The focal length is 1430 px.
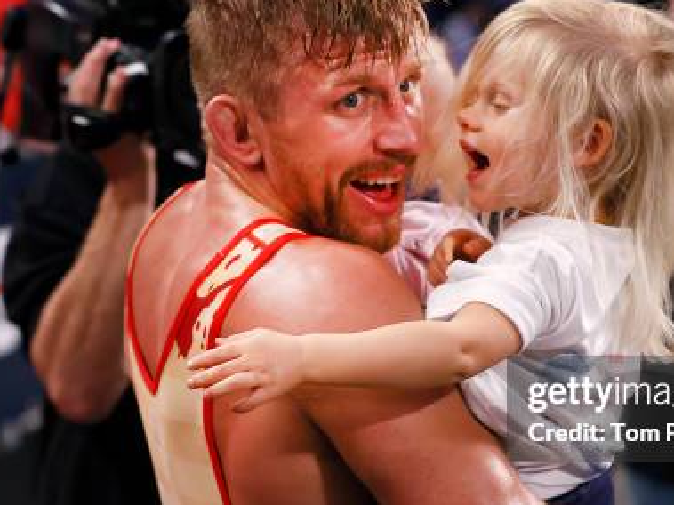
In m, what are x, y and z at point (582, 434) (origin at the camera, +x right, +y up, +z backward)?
(0.26, -0.19, -1.50)

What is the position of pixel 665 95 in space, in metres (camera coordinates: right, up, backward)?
(0.35, 0.17, -1.52)

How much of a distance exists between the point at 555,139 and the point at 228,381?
49 centimetres

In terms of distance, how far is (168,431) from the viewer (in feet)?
4.95

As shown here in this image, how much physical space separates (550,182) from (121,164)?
720 millimetres

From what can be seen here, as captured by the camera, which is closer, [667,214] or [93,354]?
[667,214]

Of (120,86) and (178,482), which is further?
(120,86)

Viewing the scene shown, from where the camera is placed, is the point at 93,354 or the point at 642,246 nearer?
the point at 642,246

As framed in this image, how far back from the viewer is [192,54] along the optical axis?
5.01ft

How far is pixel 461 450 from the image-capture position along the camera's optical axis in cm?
138

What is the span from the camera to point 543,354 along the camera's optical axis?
4.95ft

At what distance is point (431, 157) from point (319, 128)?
0.39 metres

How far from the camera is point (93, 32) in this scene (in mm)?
2091

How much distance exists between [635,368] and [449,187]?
1.10 ft

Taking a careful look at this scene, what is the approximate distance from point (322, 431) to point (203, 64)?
400mm

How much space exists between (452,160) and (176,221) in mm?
364

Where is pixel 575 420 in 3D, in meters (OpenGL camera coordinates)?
(0.25, -0.18, -1.50)

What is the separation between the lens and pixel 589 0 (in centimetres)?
158

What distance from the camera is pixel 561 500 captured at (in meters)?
1.51

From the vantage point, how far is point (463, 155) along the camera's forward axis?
65.7 inches

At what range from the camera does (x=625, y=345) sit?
155 cm
